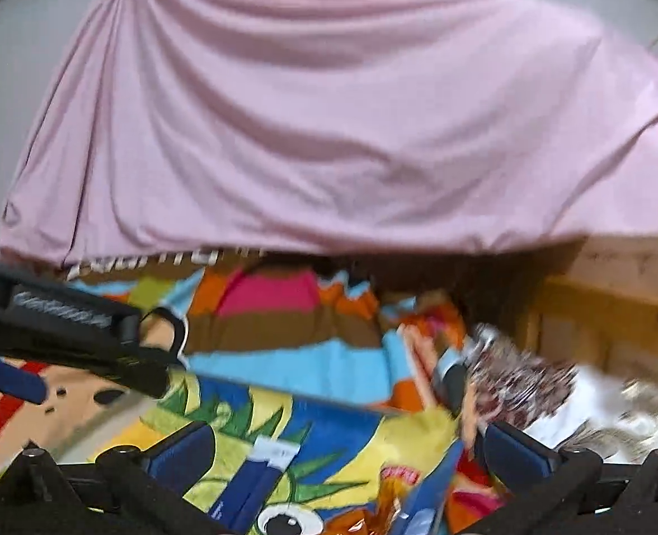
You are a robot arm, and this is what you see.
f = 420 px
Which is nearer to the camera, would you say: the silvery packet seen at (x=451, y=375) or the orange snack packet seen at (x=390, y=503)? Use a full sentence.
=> The nearer to the camera, of the silvery packet seen at (x=451, y=375) and the orange snack packet seen at (x=390, y=503), is the orange snack packet.
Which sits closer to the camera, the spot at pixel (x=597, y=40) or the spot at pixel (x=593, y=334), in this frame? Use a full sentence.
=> Looking at the spot at pixel (x=597, y=40) and the spot at pixel (x=593, y=334), the camera sits closer to the spot at pixel (x=593, y=334).
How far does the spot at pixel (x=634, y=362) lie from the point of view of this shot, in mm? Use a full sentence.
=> The spot at pixel (x=634, y=362) sits 354 mm from the camera.
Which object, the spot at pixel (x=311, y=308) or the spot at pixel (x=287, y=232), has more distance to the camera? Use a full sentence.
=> Ranking the spot at pixel (x=311, y=308) and the spot at pixel (x=287, y=232) by depth, the farther comes out as the spot at pixel (x=287, y=232).
